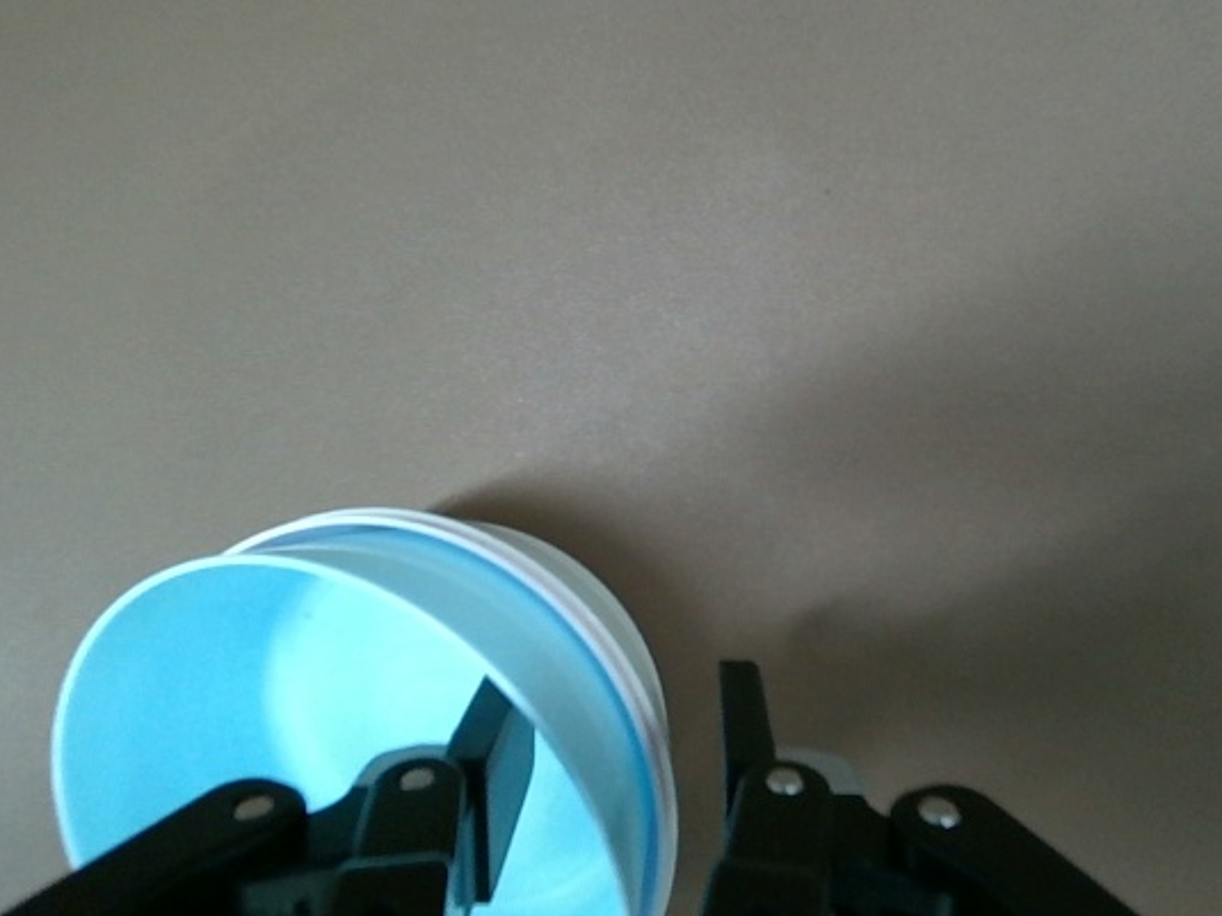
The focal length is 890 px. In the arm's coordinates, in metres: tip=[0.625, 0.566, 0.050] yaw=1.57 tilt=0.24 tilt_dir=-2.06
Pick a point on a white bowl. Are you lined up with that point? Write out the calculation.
White bowl: pixel (549, 583)
Spot straight below the gripper: (628, 711)
Gap right in the picture ≈ -0.019 m
Gap up in the picture ≈ 0.021 m
Picture right, in the arm's axes = (cos(yaw), sin(yaw)) = (cos(1.57), sin(1.57)) = (0.001, 1.000)
Picture up, in the arm's axes = (-sin(yaw), cos(yaw)) = (-1.000, 0.001)
Move = gap right × picture right + gap up × picture up = -0.019 × (0.001, 1.000) + 0.021 × (-1.000, 0.001) = (-0.021, -0.019) m
New position = tip + move = (0.625, 0.566) + (-0.021, -0.019) = (0.604, 0.547) m
Length of the move = √((-0.021)² + (-0.019)²) = 0.028 m
Lined up (within 0.02 m)? 0.028 ≥ 0.02, so no
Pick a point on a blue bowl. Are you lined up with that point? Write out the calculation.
Blue bowl: pixel (270, 706)
Spot straight below the gripper: (628, 711)
Gap right in the picture ≈ -0.090 m
Gap up in the picture ≈ -0.012 m
Picture right, in the arm's axes = (cos(yaw), sin(yaw)) = (cos(1.57), sin(1.57)) = (0.001, 1.000)
Picture up, in the arm's axes = (-sin(yaw), cos(yaw)) = (-1.000, 0.001)
Move = gap right × picture right + gap up × picture up = -0.090 × (0.001, 1.000) + (-0.012) × (-1.000, 0.001) = (0.012, -0.090) m
New position = tip + move = (0.625, 0.566) + (0.012, -0.090) = (0.637, 0.476) m
Length of the move = √(0.012² + (-0.090)²) = 0.091 m
Lined up (within 0.02 m)? 0.091 ≥ 0.02, so no
